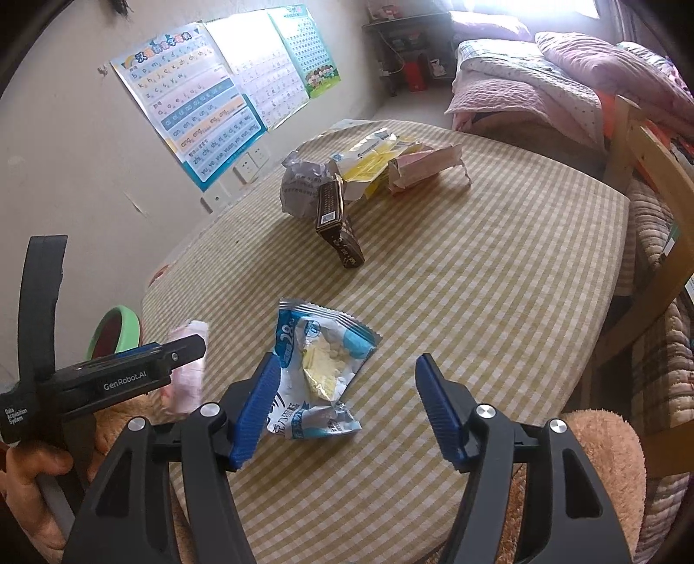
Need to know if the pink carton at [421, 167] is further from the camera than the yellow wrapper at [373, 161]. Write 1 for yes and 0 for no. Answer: 0
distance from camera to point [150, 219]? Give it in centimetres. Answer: 57.5 centimetres
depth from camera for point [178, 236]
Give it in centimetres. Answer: 67.0 centimetres
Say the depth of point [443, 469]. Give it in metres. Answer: 0.120 metres
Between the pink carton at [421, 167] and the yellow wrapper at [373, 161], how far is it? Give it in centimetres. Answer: 6.2 centimetres
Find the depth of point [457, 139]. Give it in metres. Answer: 0.297 metres
